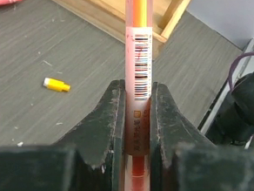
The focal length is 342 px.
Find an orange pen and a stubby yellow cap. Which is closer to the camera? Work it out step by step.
Orange pen: pixel (138, 45), depth ≈ 11.9 cm
Stubby yellow cap: pixel (57, 85), depth ≈ 53.8 cm
Comparison: 11.9 < 53.8
Closer to the camera: orange pen
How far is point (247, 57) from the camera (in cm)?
79.3
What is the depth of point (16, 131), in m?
0.474
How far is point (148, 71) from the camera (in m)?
0.122
